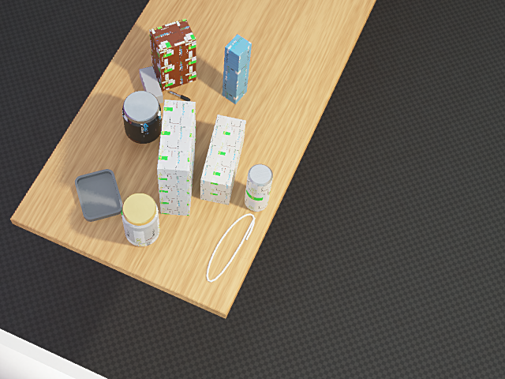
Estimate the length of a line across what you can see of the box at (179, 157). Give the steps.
Actual size ≈ 7.1 cm
Opposite edges: (159, 156), (193, 159)
Size in pixels = √((193 - 159)² + (159 - 156)²) = 34 px
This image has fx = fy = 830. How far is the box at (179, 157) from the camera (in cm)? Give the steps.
Distance = focal length × actual size / size in pixels = 830 × 7.1 / 34 = 173.3 cm
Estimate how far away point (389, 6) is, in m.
2.90
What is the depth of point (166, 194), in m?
1.73
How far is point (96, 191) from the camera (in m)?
1.83
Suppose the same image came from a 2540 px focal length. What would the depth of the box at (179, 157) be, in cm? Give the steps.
Distance = focal length × actual size / size in pixels = 2540 × 7.1 / 34 = 530.4 cm
